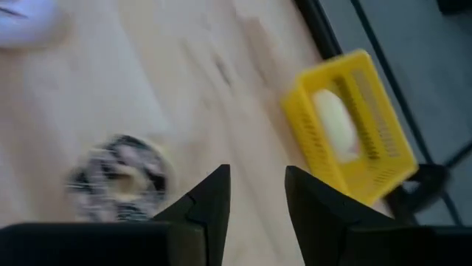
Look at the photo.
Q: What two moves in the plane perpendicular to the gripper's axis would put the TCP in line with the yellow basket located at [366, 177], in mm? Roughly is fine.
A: right by 154 and down by 101
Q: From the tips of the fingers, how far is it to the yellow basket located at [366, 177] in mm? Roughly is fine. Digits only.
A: 249
